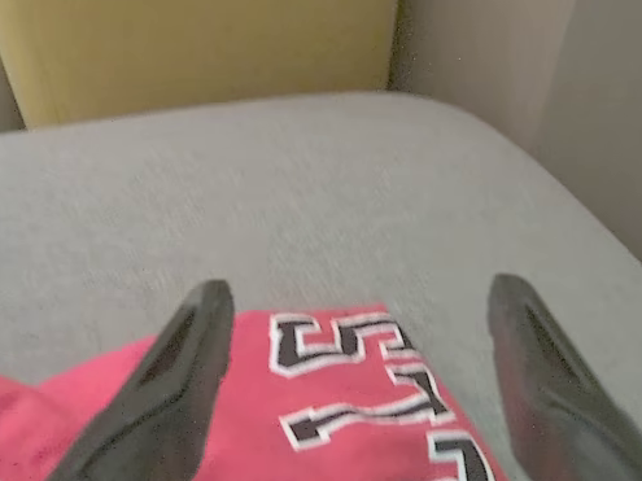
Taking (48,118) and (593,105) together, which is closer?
(593,105)

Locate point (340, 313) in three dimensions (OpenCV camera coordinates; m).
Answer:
(0.007, 0.026, 0.226)

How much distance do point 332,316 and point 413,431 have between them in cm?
5.2

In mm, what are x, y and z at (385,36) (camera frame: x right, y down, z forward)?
(54, -168, 528)

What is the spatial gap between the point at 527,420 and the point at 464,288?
0.658ft

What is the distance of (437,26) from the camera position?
0.51 m

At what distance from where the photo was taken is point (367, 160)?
1.172 ft

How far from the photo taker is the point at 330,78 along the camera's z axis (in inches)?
20.88

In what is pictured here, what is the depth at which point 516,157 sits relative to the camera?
0.39 metres

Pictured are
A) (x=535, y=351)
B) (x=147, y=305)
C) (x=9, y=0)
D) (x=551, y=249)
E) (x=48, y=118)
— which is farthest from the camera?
(x=48, y=118)

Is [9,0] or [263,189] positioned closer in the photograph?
[263,189]

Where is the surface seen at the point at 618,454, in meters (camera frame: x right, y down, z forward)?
(0.034, 0.025, 0.072)

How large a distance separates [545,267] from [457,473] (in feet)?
0.49

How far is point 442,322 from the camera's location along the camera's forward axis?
0.27 meters

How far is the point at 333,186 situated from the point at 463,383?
132 mm

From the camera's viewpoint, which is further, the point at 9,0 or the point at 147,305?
the point at 9,0

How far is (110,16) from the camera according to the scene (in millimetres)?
436

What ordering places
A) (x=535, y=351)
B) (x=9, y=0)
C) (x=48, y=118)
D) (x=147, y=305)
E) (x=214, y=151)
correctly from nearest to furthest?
(x=535, y=351), (x=147, y=305), (x=214, y=151), (x=9, y=0), (x=48, y=118)

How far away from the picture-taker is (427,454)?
0.593 feet

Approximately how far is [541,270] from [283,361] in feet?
0.52

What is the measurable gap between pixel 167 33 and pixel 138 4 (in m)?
0.03

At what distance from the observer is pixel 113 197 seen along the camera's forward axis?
1.029 ft

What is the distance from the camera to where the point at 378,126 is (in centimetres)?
38.8
